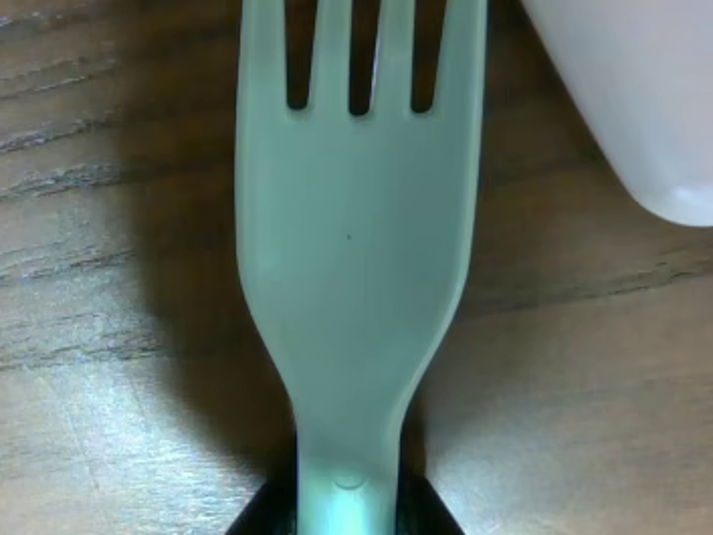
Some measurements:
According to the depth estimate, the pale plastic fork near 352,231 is seventy-five millimetres from the camera.
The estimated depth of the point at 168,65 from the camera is sixty-eight millimetres.
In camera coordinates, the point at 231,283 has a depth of seventy-nine millimetres.
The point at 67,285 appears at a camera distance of seventy-eight millimetres.
